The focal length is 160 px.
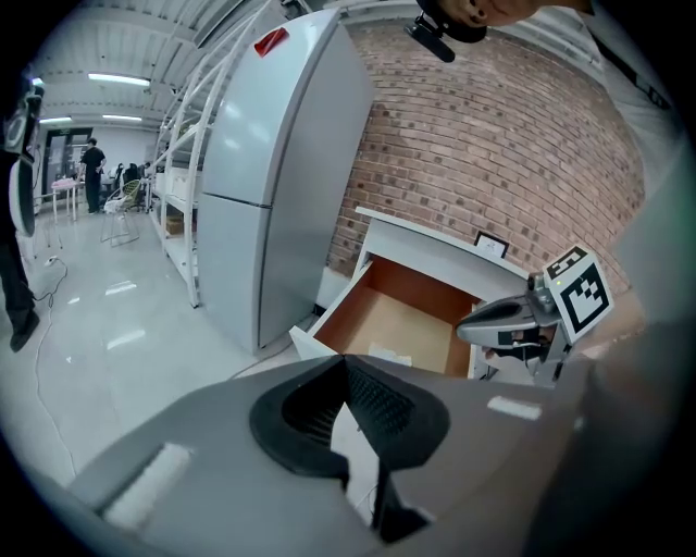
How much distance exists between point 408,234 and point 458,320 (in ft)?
0.936

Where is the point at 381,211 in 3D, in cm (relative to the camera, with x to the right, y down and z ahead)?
(19.8, -36.5, 87.7)

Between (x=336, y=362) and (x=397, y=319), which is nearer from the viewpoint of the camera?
(x=336, y=362)

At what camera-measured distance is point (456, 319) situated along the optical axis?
403mm

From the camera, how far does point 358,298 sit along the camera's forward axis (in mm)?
447

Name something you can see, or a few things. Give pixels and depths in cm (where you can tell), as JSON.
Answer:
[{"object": "brick wall", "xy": [489, 140]}, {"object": "refrigerator", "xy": [283, 163], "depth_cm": 43.2}]

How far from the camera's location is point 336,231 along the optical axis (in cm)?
101.8

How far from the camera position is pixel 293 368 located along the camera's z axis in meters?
0.085

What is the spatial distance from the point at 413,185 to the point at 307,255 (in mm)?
670

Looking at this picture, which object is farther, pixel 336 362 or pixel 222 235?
pixel 222 235

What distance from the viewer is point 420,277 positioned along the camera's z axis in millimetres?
400

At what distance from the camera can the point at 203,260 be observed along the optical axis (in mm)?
665

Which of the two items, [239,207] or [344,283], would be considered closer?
[239,207]

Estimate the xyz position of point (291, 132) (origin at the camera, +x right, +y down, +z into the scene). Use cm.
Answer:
(-16.6, -44.4, 39.4)

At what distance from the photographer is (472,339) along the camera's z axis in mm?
174

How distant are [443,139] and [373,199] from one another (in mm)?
512

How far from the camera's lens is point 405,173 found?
30.34 inches

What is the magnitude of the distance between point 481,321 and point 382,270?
0.291 meters
